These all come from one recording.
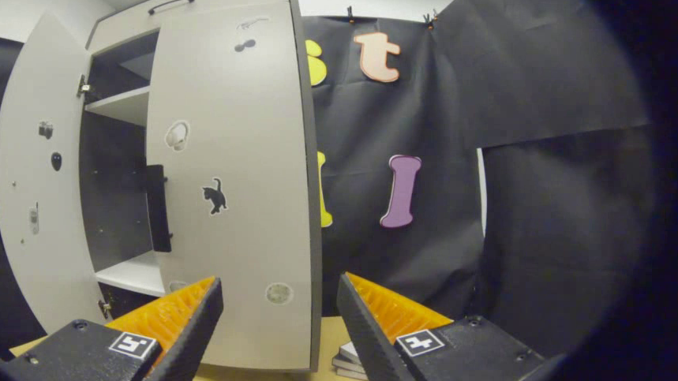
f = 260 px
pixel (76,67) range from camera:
9.7 in
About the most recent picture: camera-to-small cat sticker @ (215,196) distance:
13.7 in
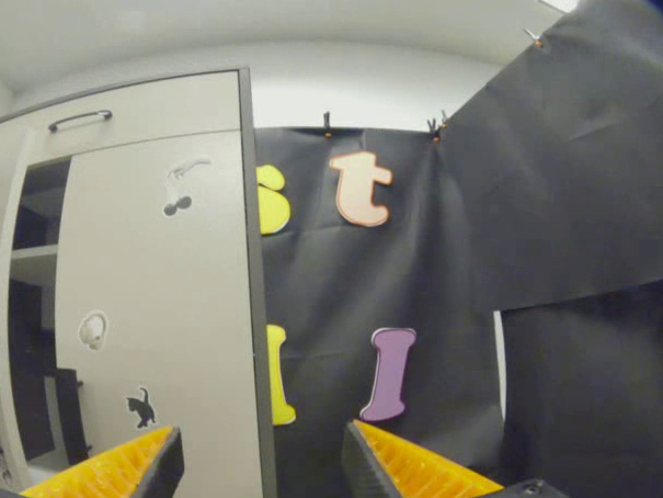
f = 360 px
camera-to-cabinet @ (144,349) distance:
13.4 in
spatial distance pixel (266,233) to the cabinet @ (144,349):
25.6 in
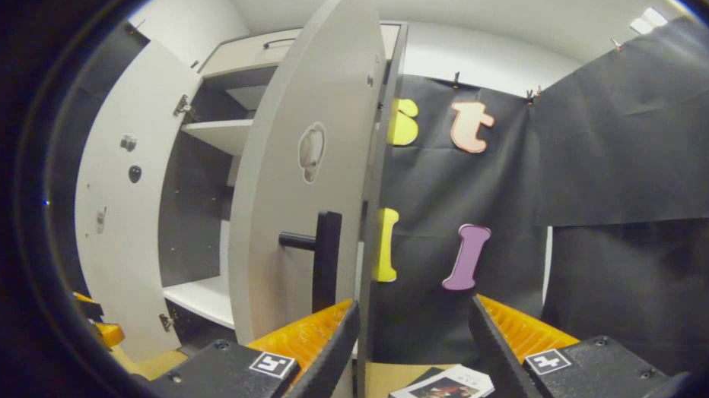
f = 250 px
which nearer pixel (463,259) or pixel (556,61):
pixel (463,259)
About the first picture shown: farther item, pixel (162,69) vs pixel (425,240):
pixel (425,240)
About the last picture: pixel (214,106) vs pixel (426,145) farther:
pixel (426,145)
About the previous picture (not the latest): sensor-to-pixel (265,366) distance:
14.3 in
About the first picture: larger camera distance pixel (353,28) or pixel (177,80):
pixel (353,28)
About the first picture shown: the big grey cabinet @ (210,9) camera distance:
12.8 in
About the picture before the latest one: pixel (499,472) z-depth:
34.5 in
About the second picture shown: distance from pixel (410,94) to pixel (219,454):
66.9 in
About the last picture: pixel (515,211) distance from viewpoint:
34.3 in
